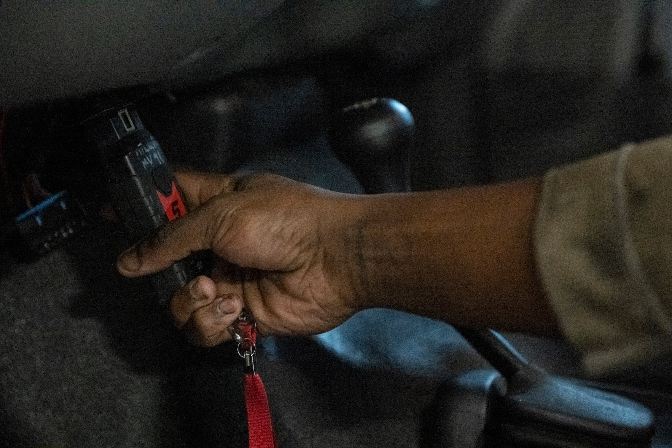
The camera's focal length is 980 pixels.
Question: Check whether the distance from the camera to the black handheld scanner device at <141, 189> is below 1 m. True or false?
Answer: true

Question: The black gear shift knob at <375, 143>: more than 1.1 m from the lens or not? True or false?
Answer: false

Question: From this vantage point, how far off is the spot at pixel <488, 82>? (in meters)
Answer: 0.788 m

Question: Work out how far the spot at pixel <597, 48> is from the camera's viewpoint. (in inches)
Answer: 29.4 in

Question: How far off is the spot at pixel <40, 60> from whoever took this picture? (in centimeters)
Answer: 44.9 cm

